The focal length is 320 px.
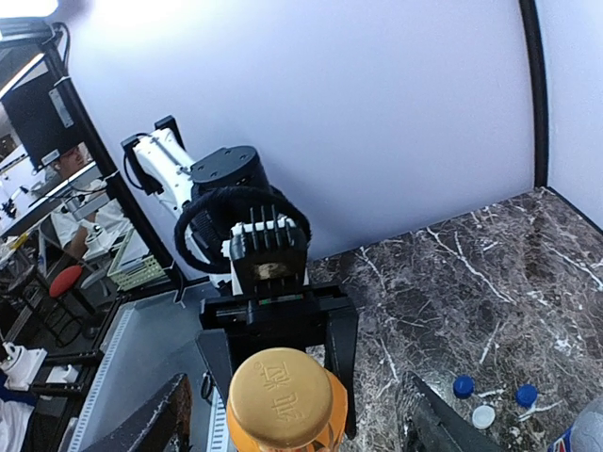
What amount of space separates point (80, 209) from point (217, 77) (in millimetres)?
531

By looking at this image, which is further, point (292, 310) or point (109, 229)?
point (109, 229)

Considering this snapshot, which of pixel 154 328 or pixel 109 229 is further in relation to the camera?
pixel 109 229

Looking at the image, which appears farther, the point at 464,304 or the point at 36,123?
the point at 36,123

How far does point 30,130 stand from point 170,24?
457 mm

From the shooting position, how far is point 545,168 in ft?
2.133

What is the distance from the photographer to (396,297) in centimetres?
57.4

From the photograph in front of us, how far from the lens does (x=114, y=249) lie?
1.184 meters

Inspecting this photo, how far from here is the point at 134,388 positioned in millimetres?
586

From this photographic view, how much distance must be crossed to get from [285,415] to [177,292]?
0.796 metres

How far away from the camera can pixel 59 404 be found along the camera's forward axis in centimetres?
59.4

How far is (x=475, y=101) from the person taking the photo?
600 millimetres

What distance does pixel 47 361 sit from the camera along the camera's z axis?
0.724 metres

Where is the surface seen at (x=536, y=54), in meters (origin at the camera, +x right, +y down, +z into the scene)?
(0.545, -0.386, 0.507)

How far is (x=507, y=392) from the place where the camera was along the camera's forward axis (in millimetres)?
344

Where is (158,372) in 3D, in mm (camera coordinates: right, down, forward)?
(-287, 312, 605)

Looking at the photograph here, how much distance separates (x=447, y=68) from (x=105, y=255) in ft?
4.396
